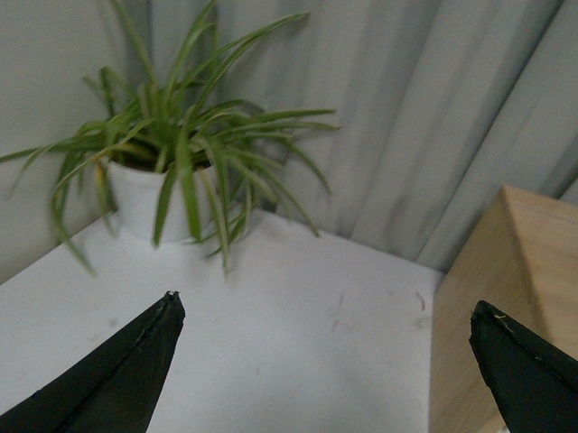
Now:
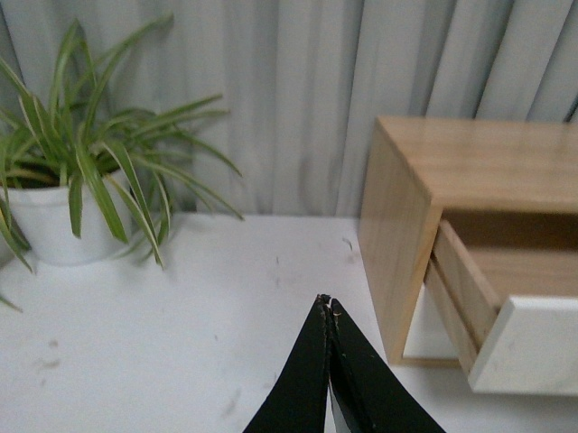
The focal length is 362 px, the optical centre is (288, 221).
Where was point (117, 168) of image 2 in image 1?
[211, 165]
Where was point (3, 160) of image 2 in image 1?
[114, 134]
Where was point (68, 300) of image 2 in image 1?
[135, 277]
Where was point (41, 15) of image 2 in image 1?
out of view
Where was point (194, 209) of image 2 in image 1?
[274, 211]
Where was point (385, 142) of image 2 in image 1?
[505, 226]
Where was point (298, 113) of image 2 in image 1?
[412, 150]
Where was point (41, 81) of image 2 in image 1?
[165, 55]
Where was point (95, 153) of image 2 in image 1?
[194, 150]
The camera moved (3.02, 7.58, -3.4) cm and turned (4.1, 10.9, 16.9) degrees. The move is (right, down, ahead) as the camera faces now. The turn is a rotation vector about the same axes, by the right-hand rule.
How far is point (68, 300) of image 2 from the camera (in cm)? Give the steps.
In image 1: (135, 277)
Lens distortion: small
With the camera's turn undone = (135, 277) rotated by (-4.1, -10.9, -16.9) degrees = (74, 369)
Shift in y = 369 − 300 = 69 px
Pixels from centre = 369 − 221 = 148 px
Depth = (focal length × move down − pixels from centre × move ahead) ÷ shift = (362 × 7.58 − 148 × (-3.4)) ÷ 69 = (2743.96 − (-503.2)) ÷ 69 = 3247.16 ÷ 69 = 47.1 cm
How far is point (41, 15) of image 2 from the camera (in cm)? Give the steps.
In image 1: out of view, so can't triangulate
Depth ≈ 49.2 cm
